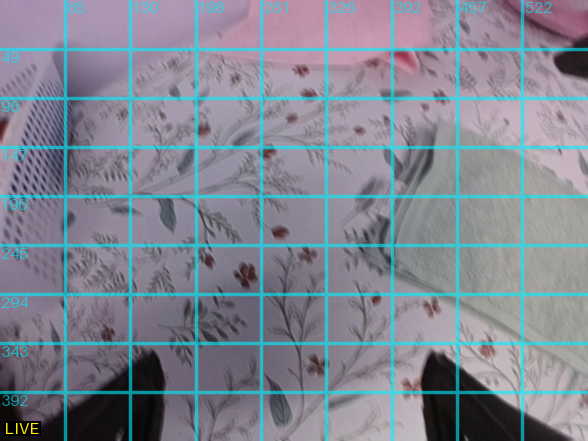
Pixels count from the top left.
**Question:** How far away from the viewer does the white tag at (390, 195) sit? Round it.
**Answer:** approximately 0.22 m

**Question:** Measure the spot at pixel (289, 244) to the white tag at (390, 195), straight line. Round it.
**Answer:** approximately 0.08 m

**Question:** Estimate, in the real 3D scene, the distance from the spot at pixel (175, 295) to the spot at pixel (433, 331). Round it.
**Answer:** approximately 0.18 m

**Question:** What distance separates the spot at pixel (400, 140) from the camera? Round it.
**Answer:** approximately 0.24 m

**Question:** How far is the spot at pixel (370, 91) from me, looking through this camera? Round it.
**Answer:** approximately 0.27 m

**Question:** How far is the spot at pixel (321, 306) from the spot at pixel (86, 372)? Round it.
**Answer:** approximately 0.20 m

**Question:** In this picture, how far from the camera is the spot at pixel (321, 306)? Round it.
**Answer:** approximately 0.20 m

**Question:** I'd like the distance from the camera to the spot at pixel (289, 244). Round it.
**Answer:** approximately 0.22 m

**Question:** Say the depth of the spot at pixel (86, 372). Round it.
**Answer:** approximately 0.20 m

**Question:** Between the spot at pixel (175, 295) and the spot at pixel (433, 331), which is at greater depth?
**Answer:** the spot at pixel (175, 295)

